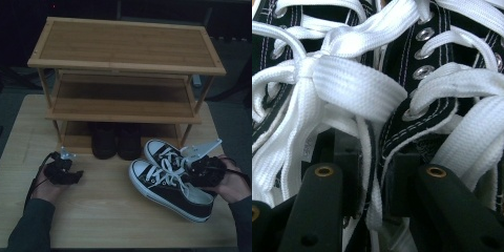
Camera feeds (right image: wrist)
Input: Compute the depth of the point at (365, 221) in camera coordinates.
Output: 0.09 meters
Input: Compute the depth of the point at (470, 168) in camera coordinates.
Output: 0.09 meters
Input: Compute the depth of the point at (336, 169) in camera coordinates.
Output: 0.07 meters
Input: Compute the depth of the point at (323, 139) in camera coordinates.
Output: 0.09 meters
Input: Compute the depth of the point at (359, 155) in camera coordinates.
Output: 0.08 meters
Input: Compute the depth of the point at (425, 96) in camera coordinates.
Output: 0.09 meters
